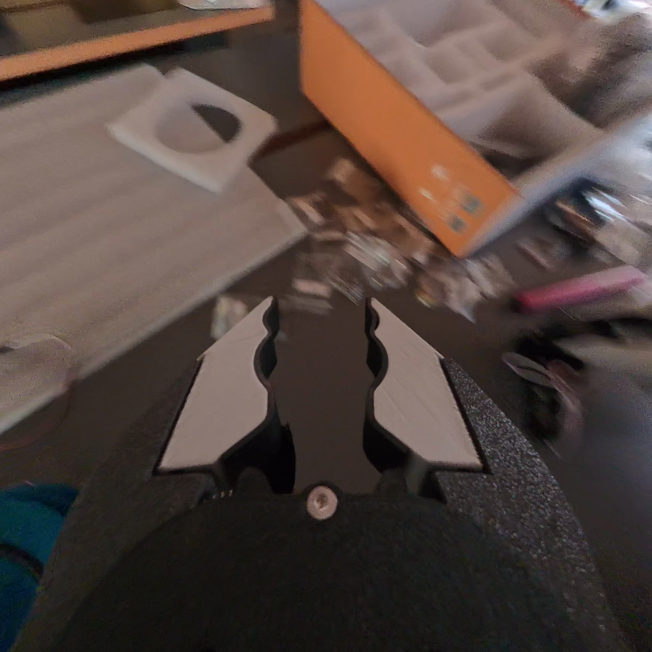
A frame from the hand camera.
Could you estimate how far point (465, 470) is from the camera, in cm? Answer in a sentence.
The z-distance from the camera to point (465, 470) is 6.1 centimeters.
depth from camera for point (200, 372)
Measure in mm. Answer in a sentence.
Measured from the camera, point (200, 372) is 87 millimeters away.
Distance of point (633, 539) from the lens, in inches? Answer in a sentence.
The camera is separated from point (633, 539) by 8.8 inches.
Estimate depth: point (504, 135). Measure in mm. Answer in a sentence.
The estimated depth of point (504, 135) from the camera is 334 millimeters.
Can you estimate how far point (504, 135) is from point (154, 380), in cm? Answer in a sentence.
The real-world distance between point (154, 380) and point (504, 135) is approximately 46.3 centimeters.
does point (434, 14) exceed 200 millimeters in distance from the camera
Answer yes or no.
yes
